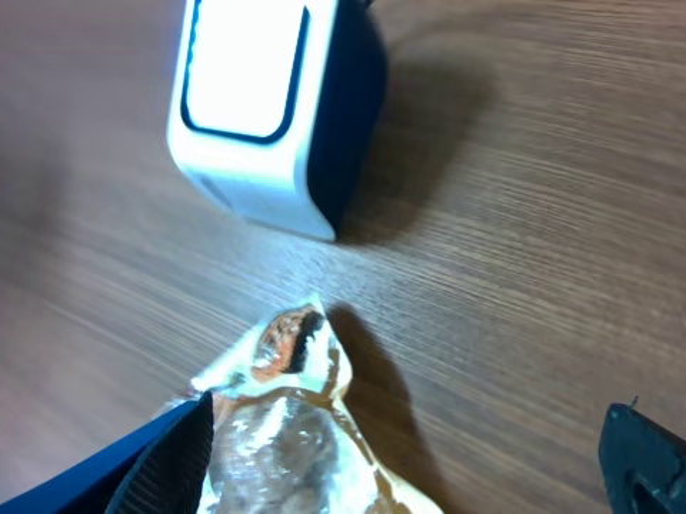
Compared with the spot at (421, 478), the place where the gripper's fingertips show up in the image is higher.
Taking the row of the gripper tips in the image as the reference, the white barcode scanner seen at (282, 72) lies above it.
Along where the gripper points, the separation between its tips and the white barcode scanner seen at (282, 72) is 13.6 centimetres.
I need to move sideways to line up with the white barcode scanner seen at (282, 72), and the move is 5.3 centimetres left.
